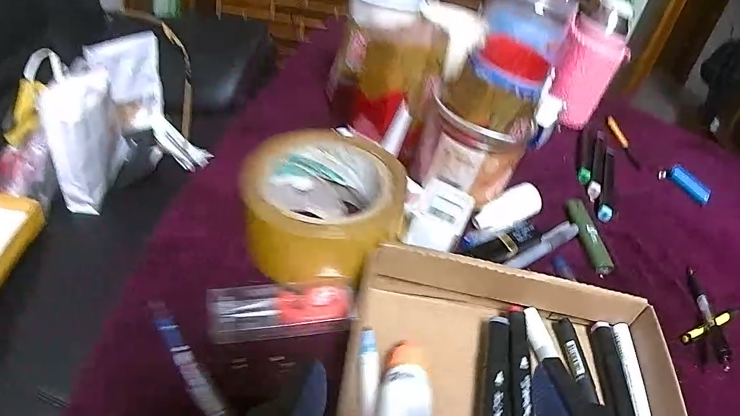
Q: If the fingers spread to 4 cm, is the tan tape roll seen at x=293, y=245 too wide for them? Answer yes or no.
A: yes
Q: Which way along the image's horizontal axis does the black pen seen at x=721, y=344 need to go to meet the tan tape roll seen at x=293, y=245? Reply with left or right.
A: left
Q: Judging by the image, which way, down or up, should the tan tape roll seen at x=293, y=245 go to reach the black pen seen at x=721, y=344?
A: down
